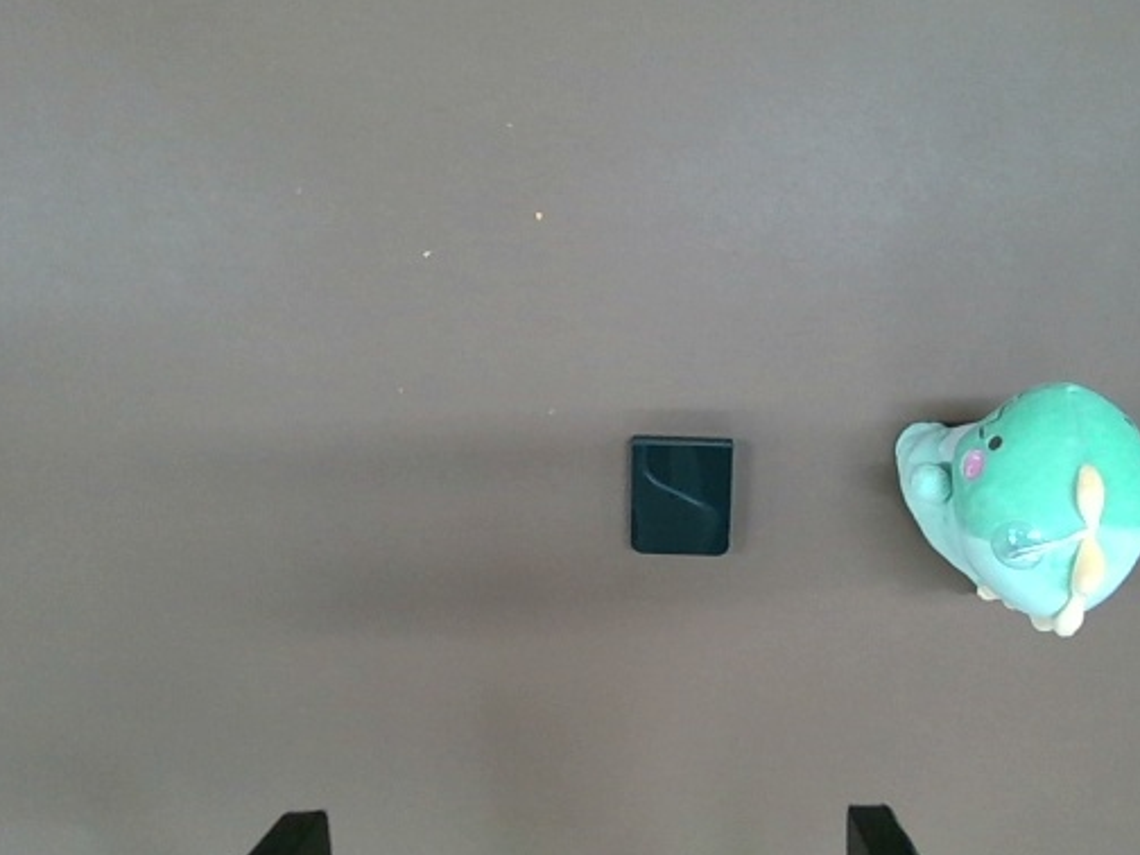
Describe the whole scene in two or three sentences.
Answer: A plain grey-brown surface is seen from above, with a small dark, glossy, squarish object near the middle and a teal plush toy with a pink cheek and cream-coloured parts at the right edge. A few tiny pale specks are scattered on the surface. Two dark gripper tips poke in at the bottom edge.
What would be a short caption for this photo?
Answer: Plush toy and dark square object on a grey surface
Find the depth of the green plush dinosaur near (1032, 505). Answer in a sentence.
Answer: The estimated depth of the green plush dinosaur near (1032, 505) from the camera is 44.0 centimetres.
